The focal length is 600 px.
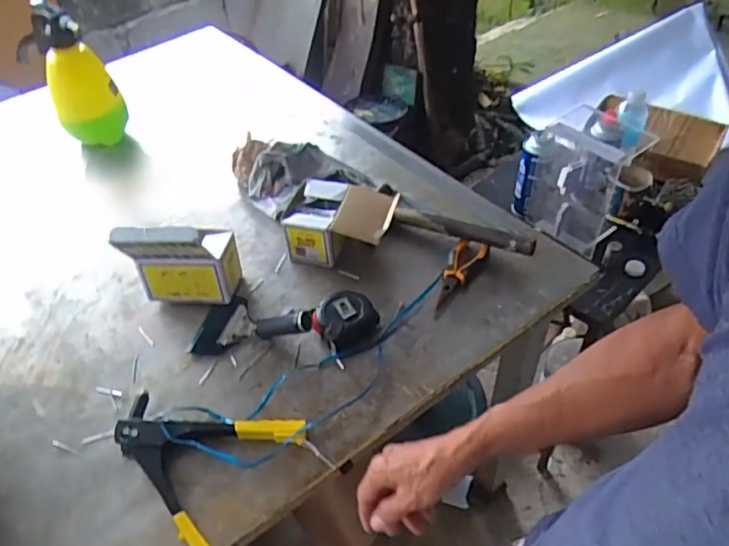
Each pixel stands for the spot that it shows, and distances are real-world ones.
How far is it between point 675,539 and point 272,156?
87.7 centimetres

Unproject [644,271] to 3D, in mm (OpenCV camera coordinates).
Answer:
(536, -1, 1162)

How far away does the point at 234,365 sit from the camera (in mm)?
823

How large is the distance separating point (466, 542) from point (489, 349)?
75.7 cm

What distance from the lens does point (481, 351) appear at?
82.1 cm

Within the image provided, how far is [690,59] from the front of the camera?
148.2cm

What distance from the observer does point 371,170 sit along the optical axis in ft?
3.69

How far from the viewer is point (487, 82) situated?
269.3 cm

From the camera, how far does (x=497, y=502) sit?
4.622 feet

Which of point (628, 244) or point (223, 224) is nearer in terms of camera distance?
point (223, 224)

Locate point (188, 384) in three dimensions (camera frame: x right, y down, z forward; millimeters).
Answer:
(-239, 152, 796)

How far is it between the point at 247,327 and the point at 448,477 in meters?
0.41

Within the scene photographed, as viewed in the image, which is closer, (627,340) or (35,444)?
(627,340)

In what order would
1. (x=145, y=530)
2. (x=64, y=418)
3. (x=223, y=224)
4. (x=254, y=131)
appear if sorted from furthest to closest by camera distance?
1. (x=254, y=131)
2. (x=223, y=224)
3. (x=64, y=418)
4. (x=145, y=530)

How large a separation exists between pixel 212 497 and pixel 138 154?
33.12 inches

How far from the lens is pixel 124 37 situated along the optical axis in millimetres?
2100

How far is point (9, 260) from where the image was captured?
1.36 meters

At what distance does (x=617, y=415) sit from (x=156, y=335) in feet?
2.05

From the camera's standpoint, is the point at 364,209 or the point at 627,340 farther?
the point at 364,209

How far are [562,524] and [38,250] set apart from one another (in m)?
1.32

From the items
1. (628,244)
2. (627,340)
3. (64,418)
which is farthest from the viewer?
(628,244)

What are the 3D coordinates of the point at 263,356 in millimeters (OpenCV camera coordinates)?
(-141, 117, 825)

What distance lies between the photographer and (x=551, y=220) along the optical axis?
1.24m
